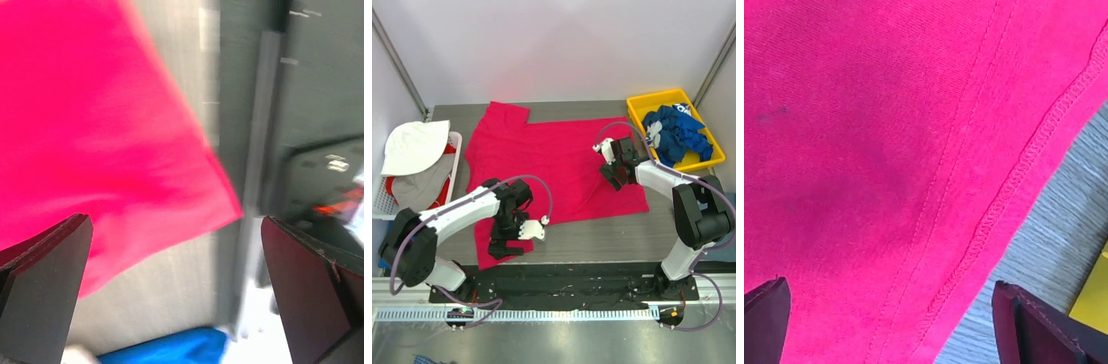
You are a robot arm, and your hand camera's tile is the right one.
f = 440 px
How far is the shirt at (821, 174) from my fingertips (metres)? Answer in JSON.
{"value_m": 0.049}
